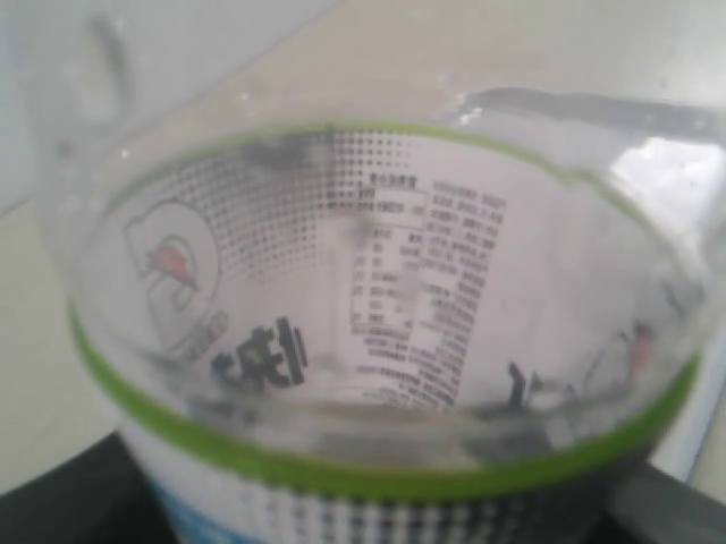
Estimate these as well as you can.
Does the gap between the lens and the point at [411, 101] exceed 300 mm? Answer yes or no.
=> yes
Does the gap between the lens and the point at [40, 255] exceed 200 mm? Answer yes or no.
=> yes
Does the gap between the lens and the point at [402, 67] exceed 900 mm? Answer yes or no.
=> no
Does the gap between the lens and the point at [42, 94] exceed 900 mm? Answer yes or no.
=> no
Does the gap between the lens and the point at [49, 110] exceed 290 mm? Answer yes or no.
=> yes
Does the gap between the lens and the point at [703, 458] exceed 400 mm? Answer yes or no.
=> no
